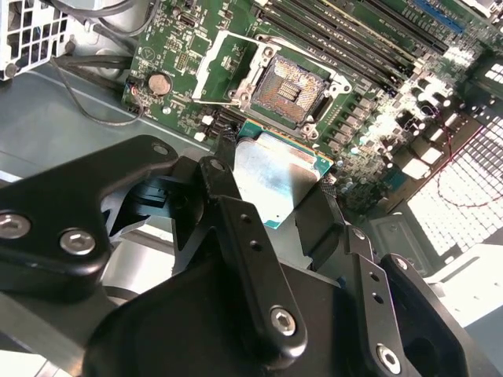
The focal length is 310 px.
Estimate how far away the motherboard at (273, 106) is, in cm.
30.3
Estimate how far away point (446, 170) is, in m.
0.298
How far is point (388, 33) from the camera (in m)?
0.266
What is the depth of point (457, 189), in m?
0.280
